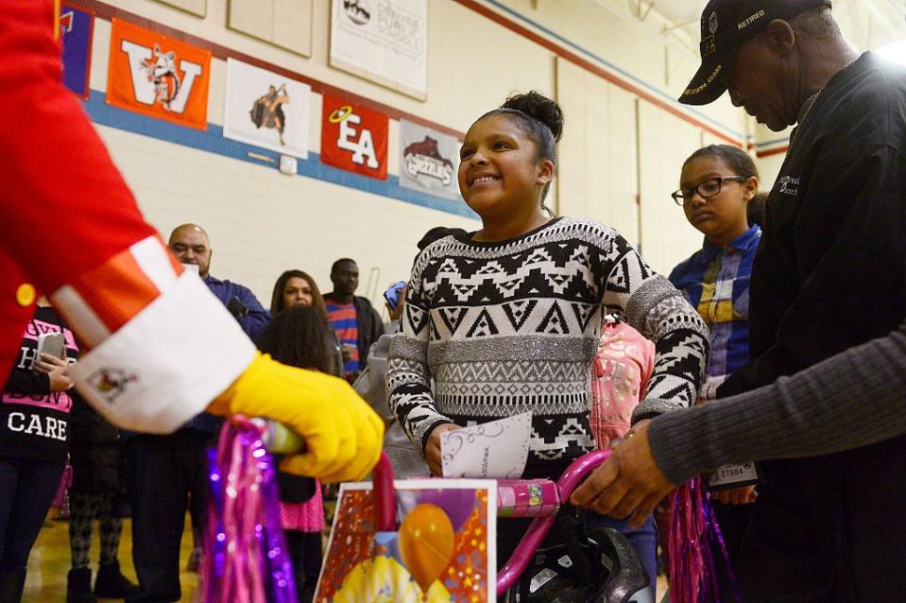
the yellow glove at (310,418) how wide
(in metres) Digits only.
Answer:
0.092
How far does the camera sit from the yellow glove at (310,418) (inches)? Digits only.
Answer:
41.9
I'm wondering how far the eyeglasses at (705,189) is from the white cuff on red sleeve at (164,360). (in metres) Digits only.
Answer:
1.772
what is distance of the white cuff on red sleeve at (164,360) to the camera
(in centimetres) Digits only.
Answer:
103.1
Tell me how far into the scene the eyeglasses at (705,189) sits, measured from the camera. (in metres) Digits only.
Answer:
2.594
